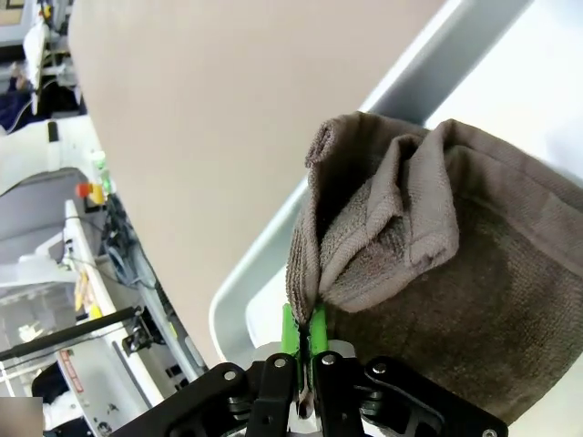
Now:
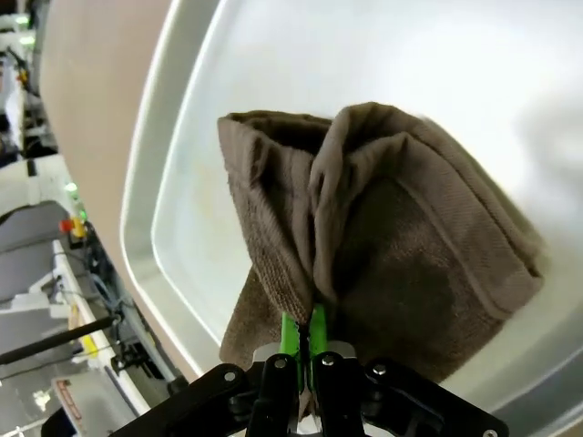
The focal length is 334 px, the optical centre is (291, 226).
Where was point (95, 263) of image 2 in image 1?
[113, 234]
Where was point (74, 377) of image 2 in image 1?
[77, 346]
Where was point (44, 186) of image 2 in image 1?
[65, 152]
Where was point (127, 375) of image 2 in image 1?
[139, 358]
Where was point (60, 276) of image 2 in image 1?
[71, 240]
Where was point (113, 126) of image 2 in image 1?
[192, 142]
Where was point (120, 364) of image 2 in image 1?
[133, 347]
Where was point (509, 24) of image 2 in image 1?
out of view
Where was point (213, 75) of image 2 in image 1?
hidden
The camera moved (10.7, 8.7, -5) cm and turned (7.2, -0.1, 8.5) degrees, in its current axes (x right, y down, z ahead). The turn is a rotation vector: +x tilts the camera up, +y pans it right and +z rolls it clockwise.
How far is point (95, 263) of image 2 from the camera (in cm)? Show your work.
Same point in image 1: (113, 234)
Lens distortion: too large to triangulate
Estimated depth ≈ 85.1 cm
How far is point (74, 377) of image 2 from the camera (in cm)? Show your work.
Same point in image 1: (77, 346)
Lens distortion: too large to triangulate
Estimated depth ≈ 85.8 cm
